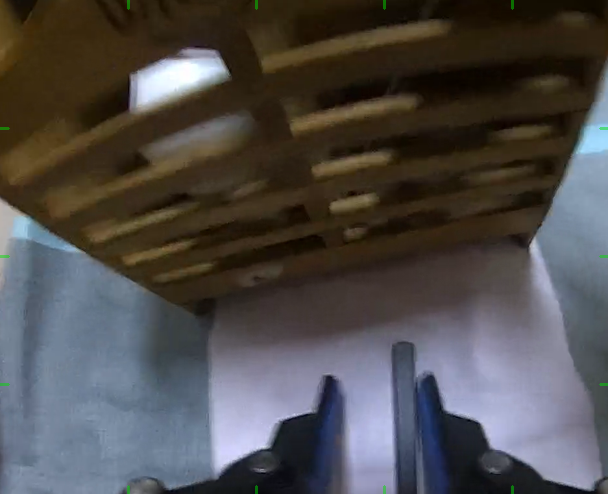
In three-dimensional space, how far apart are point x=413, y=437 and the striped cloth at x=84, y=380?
158 millimeters
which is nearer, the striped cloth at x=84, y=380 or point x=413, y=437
point x=413, y=437
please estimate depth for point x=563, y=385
110 millimeters
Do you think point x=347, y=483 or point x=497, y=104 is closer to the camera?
point x=497, y=104
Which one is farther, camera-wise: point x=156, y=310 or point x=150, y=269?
point x=156, y=310
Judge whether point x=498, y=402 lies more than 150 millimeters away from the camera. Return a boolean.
false
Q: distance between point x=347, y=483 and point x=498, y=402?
60 millimeters
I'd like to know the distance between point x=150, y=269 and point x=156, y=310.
62 millimeters
